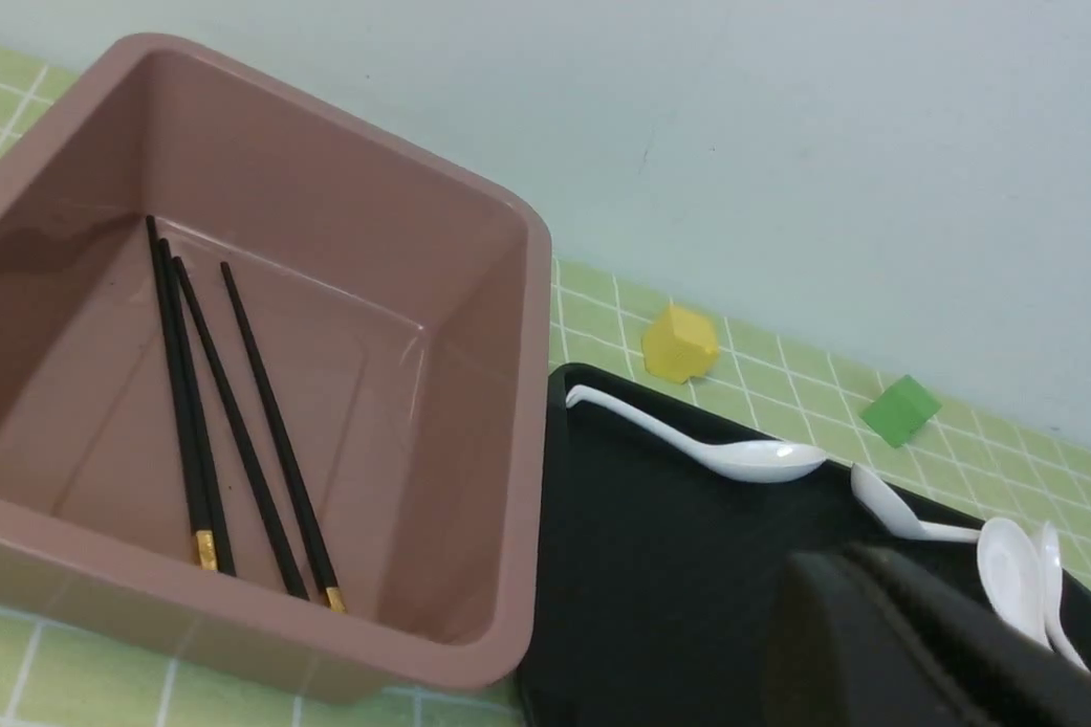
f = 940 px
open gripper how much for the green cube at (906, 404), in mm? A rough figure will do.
46

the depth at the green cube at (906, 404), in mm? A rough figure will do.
686

